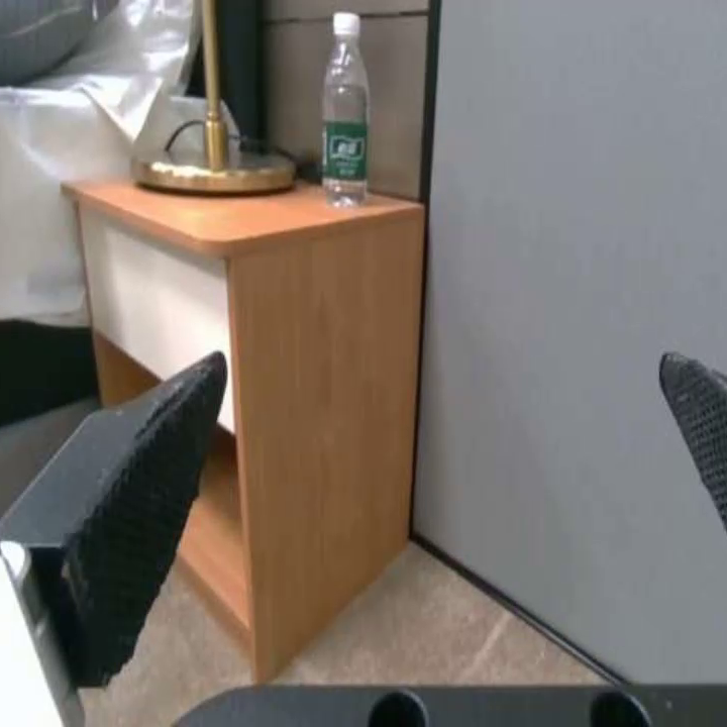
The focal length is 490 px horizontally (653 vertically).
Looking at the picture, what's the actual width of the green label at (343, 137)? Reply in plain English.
The true width of the green label at (343, 137) is 2.1 inches.

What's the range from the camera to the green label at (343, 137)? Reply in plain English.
Looking through the camera, the green label at (343, 137) is about 24.1 inches away.

